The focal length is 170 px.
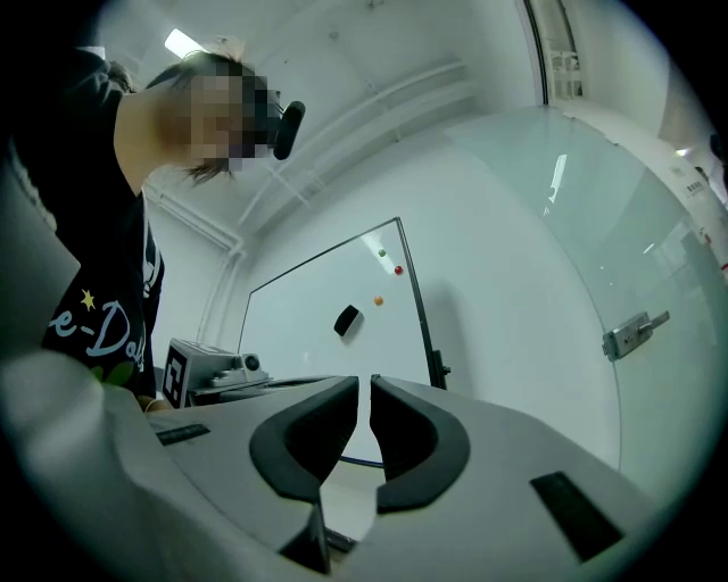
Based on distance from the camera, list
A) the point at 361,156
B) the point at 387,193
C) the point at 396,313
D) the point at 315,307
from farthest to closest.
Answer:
1. the point at 361,156
2. the point at 387,193
3. the point at 315,307
4. the point at 396,313

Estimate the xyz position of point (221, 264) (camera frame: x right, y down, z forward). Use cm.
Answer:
(-183.5, -32.2, 181.3)

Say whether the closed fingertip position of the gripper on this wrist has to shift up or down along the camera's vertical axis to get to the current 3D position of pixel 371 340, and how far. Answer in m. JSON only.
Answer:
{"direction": "down", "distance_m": 0.103}

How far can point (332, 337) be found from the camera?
0.589 m

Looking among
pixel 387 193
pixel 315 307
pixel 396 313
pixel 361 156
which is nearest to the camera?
pixel 396 313

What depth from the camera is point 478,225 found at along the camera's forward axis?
29.99 inches

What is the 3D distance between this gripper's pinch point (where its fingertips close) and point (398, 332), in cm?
39.4

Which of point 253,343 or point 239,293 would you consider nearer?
point 253,343

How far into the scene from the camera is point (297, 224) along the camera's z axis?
1.879 meters

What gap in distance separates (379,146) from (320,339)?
2098 mm

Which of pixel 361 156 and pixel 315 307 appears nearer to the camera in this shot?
pixel 315 307

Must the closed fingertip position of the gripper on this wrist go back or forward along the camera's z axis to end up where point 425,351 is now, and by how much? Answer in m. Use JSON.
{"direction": "forward", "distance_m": 0.315}

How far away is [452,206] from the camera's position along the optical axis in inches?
35.07

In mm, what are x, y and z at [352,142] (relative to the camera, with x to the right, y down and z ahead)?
(-131, -1481, 1423)

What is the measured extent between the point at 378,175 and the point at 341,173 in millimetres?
702

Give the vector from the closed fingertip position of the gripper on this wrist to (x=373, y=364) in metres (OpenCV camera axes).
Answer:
(0.032, 0.165, 0.371)

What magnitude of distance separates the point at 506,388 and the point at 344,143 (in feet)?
7.170

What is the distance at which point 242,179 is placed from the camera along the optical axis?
5.491 feet

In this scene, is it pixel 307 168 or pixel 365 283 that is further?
pixel 307 168

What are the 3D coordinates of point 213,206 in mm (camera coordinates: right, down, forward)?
(-1966, -1080, 1671)

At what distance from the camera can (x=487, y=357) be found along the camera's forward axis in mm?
551

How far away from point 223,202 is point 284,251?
1.267 m

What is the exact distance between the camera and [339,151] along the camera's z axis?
4.864ft

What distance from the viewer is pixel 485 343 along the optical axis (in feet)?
1.885

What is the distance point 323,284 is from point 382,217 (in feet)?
2.338

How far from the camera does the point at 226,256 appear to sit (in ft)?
6.172

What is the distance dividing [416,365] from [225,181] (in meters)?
2.777
